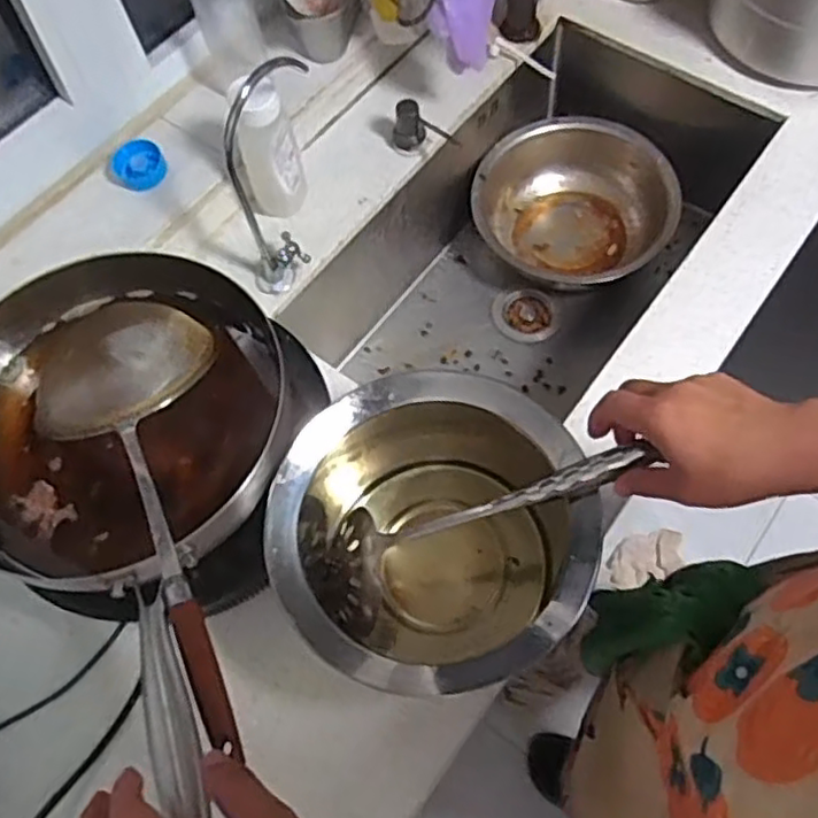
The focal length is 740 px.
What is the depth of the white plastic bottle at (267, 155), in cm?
86.9
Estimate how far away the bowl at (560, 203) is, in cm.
115.0
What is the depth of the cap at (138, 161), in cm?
90.3
